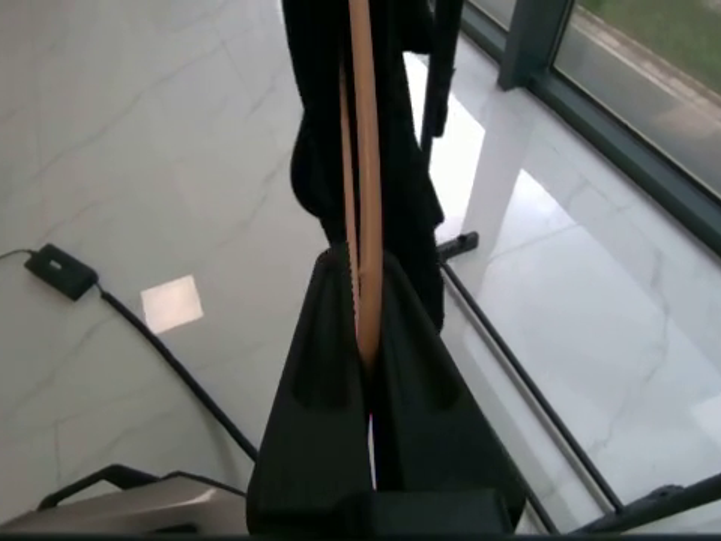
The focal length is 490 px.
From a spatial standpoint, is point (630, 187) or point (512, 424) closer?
point (512, 424)

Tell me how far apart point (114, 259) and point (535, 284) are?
3.939 ft

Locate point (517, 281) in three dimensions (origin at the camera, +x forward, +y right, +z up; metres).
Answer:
(1.373, 0.428, -0.031)

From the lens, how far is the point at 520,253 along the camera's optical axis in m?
1.43

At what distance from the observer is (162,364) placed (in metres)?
1.17

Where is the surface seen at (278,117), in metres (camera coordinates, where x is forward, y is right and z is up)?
(1.761, -0.302, 0.563)

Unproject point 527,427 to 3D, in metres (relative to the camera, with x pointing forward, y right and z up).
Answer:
(1.149, 0.383, -0.362)

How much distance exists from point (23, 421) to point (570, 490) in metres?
1.26

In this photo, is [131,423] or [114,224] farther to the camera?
[114,224]

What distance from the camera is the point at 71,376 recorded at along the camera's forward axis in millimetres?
1148

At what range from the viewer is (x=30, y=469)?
1019 millimetres

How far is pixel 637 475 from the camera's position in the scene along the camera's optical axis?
3.582 ft

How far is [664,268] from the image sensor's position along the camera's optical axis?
1.38 meters

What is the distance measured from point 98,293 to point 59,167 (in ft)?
2.00

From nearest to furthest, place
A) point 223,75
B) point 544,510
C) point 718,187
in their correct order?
1. point 544,510
2. point 718,187
3. point 223,75

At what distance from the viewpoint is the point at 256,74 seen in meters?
1.90

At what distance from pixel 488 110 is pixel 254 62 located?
0.95 meters

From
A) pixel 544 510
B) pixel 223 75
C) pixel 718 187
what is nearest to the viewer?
pixel 544 510

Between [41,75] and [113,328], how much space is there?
4.506 feet

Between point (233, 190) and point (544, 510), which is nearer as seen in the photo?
point (544, 510)

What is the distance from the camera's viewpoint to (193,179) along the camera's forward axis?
5.127 feet

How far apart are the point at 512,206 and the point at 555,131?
0.38 metres

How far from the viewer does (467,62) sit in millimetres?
1923
